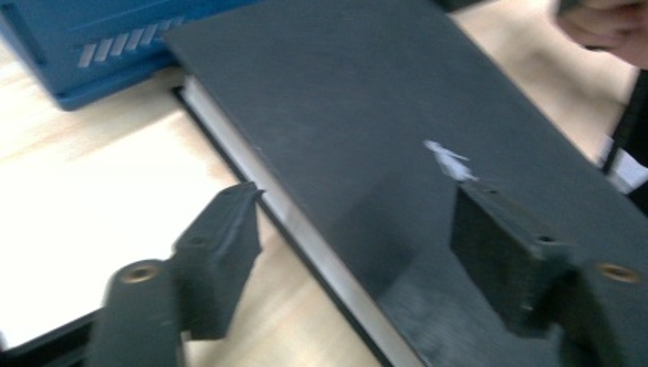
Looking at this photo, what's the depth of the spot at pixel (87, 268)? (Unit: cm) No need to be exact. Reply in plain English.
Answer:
Approximately 12cm.
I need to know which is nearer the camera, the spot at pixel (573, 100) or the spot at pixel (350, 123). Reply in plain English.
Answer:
The closer one is the spot at pixel (350, 123).
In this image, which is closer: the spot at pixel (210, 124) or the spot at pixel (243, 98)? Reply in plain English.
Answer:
The spot at pixel (243, 98), I think.
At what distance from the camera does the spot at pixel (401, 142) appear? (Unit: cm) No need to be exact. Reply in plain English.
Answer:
Around 14cm.
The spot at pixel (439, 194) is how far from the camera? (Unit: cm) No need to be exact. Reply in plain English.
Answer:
It's 13cm away.
